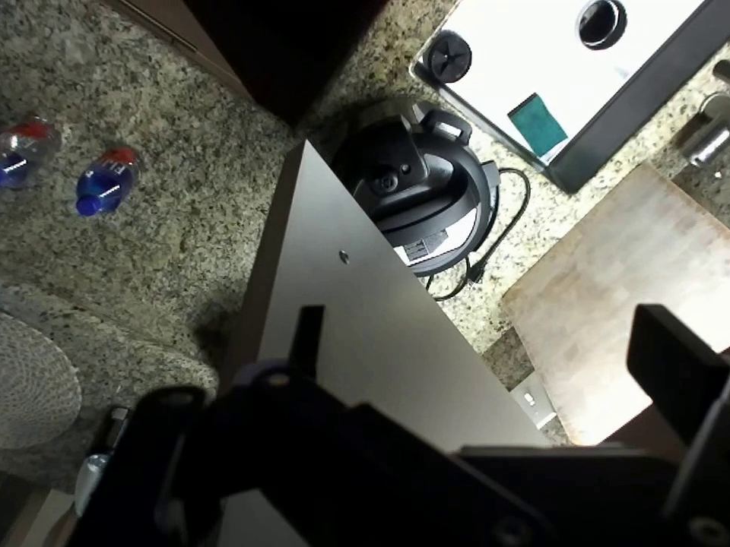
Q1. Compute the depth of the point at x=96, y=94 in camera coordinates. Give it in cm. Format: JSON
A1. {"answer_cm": 92.1}

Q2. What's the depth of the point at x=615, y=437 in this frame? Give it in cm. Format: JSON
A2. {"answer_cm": 49.7}

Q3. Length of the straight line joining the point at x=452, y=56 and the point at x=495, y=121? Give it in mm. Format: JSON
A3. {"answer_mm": 162}

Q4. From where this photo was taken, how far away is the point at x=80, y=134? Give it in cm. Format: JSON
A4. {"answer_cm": 95.6}

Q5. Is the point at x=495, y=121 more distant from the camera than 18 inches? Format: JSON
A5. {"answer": true}

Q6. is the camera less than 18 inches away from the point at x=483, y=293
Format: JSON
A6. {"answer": false}

